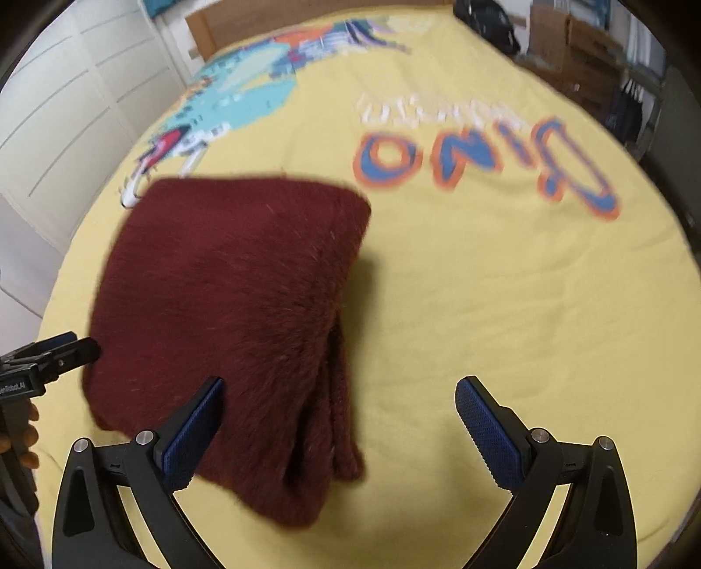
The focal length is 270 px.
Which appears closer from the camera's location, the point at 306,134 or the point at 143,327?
the point at 143,327

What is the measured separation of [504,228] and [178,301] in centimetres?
25.6

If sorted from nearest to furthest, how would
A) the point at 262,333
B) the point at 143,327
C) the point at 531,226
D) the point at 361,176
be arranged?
the point at 262,333 < the point at 143,327 < the point at 531,226 < the point at 361,176

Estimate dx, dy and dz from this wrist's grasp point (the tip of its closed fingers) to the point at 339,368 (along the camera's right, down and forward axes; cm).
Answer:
(-0.5, 0.4, 2.4)

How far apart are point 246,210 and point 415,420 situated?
0.565 ft

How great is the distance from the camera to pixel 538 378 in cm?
14.6

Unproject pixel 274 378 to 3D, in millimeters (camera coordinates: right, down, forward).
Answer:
(-33, 37, 118)

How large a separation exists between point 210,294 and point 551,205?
29.9 centimetres

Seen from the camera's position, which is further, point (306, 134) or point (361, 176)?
point (306, 134)

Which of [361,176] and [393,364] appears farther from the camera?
[361,176]

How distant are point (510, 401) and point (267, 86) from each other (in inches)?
30.82

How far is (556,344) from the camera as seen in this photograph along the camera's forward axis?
0.152 m

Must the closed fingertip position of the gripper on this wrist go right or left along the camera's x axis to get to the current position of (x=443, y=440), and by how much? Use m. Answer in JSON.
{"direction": "right", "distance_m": 0.060}

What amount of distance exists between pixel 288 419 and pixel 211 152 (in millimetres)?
442

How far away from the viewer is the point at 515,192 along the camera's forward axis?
213 mm

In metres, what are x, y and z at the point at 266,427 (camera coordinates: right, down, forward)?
(-0.037, 0.060, 0.112)

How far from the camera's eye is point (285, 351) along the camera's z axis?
4.82 inches

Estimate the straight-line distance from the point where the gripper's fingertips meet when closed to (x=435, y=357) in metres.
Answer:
0.071

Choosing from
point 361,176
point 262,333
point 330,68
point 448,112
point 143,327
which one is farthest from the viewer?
point 330,68

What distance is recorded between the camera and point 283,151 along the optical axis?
310mm

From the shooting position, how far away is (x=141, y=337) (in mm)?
145

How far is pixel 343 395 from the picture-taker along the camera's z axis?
0.150 meters

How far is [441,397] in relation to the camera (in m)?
0.158

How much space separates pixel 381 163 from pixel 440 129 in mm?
112

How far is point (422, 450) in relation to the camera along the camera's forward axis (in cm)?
14.5

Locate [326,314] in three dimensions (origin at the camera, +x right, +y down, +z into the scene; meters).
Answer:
(-0.010, 0.008, 0.135)

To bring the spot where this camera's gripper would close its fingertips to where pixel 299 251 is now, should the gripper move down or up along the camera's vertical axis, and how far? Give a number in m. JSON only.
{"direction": "up", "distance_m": 0.061}
